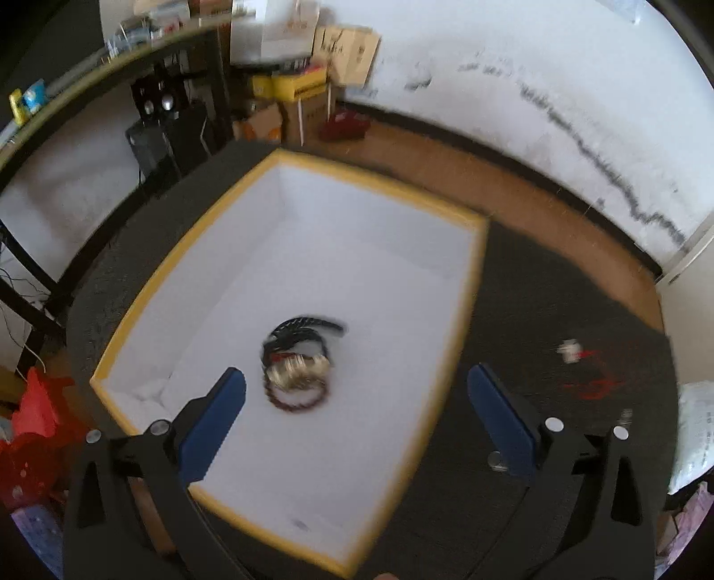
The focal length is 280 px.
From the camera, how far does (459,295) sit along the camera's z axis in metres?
0.321

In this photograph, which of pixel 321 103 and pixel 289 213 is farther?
pixel 321 103

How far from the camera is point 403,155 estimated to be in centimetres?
124.6

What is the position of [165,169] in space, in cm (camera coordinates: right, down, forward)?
(-77.8, -49.3, 81.5)

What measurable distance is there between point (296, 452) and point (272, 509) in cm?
7.0

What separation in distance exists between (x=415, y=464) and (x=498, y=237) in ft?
1.139

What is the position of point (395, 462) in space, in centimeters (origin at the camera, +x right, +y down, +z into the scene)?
(3.6, 16.7, 23.0)

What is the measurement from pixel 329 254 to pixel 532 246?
335 mm

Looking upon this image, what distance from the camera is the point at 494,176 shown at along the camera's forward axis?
1.238 meters

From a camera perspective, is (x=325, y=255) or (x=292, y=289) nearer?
(x=292, y=289)

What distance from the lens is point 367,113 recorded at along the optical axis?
54.82 inches

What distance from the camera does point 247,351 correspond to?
0.276 metres

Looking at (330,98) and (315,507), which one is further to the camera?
(330,98)

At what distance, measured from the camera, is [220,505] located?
0.187 meters

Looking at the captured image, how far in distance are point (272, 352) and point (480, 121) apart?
58.79 inches

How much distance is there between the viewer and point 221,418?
0.082 meters

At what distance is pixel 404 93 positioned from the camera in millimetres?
1202

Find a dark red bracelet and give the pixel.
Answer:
(297,399)
